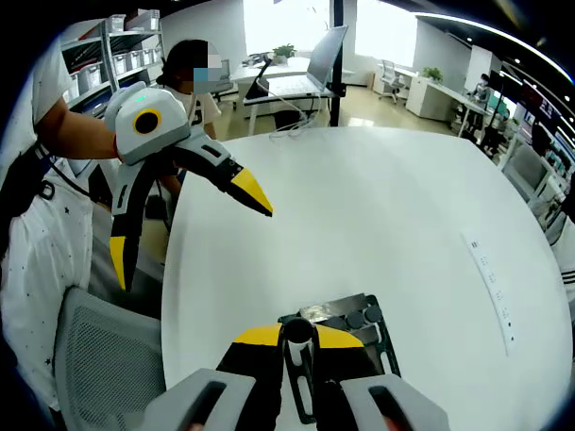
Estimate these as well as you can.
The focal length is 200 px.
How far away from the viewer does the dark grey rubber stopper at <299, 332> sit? Depth: 11.1cm.
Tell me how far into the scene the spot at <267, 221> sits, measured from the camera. Roughly 34.5cm.
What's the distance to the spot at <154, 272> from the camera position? Looks like 35.1cm.
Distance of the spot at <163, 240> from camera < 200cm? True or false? True
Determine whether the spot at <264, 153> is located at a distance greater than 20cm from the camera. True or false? True
